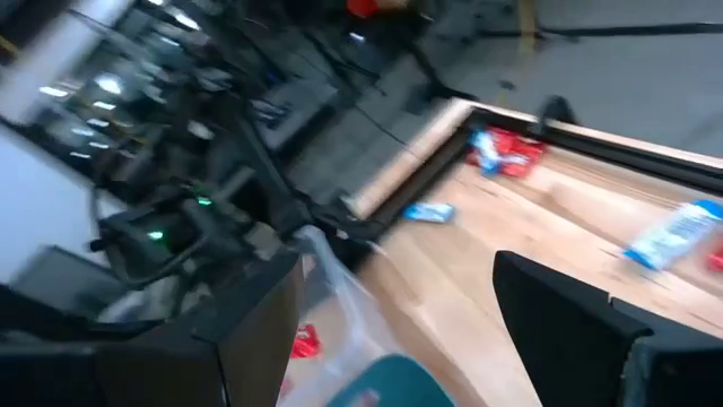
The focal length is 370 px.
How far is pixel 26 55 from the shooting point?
2.735 metres

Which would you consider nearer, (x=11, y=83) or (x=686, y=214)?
(x=686, y=214)

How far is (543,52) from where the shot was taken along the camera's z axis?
2.324m

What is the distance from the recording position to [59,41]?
2784 mm

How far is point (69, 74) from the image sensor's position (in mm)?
2874

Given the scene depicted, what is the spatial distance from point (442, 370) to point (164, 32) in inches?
142.65

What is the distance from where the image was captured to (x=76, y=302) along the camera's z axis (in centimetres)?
266.1

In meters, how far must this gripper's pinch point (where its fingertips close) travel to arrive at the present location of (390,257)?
0.533

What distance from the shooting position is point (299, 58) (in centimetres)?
363.3

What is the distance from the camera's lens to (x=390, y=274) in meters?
0.609

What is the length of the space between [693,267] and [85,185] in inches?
149.50

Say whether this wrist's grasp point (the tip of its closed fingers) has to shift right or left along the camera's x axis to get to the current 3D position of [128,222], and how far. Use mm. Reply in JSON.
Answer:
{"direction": "left", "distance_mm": 249}

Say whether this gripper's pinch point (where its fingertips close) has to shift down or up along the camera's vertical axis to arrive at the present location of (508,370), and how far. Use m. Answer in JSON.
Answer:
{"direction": "down", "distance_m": 0.162}

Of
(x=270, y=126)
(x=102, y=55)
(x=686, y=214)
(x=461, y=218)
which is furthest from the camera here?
(x=102, y=55)

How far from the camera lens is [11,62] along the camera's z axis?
271.7cm

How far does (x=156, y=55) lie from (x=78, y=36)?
52.9cm

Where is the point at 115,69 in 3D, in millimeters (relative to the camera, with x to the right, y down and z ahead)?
(-2102, -1116, 3014)

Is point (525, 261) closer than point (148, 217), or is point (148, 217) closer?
point (525, 261)

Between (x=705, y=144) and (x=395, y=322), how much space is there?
146.0 cm

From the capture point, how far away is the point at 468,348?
17.32 inches

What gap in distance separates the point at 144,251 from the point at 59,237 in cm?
338.2

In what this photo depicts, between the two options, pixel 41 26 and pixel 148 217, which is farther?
pixel 41 26

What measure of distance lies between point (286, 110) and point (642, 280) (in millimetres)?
1016

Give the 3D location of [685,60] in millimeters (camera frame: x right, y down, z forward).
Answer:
(1390, -631, 1599)

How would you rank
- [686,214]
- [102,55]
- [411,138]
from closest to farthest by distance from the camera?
1. [686,214]
2. [411,138]
3. [102,55]

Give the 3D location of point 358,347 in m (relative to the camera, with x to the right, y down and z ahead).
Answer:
(-0.010, 0.143, 0.365)

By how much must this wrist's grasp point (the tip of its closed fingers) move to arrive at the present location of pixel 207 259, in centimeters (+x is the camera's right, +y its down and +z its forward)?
(-19.0, 4.3, 29.8)
